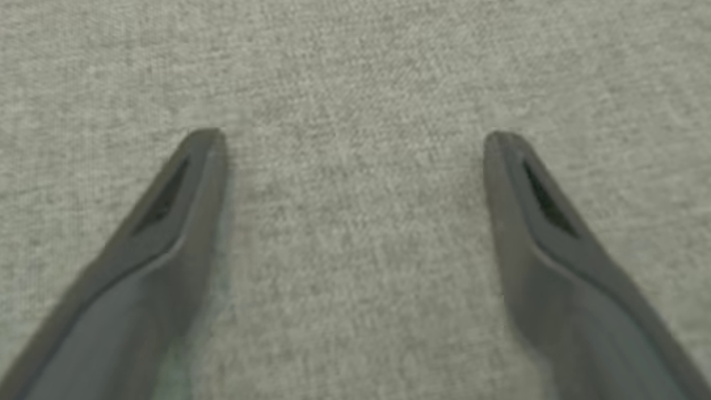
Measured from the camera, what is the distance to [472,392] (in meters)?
0.089

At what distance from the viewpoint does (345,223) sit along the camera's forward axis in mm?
99

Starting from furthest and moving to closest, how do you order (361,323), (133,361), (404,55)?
(404,55)
(361,323)
(133,361)

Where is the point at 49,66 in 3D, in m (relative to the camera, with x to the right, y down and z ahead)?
(-0.057, -0.025, 0.114)

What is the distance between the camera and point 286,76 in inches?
4.43

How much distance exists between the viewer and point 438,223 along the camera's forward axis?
100mm

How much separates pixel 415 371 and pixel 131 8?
86 millimetres

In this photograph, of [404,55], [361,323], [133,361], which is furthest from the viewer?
[404,55]

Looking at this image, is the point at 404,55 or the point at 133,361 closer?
the point at 133,361

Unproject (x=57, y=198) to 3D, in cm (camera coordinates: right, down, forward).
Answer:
(-4.8, 0.0, 10.1)

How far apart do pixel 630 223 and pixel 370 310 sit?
42mm

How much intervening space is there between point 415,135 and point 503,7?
3.5cm

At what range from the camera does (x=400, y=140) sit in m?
0.106

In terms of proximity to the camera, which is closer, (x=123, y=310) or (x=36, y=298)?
(x=123, y=310)

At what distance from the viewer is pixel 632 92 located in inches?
4.37

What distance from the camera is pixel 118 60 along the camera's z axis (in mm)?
114

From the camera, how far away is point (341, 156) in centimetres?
10.5

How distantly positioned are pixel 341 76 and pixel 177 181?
1.42 inches

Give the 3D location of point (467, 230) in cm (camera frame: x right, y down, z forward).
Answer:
(1.7, 0.4, 9.9)

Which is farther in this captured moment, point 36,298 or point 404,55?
point 404,55

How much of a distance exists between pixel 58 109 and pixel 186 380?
0.176 feet

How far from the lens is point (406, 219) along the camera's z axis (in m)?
0.100

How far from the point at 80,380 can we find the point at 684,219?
8.7 centimetres
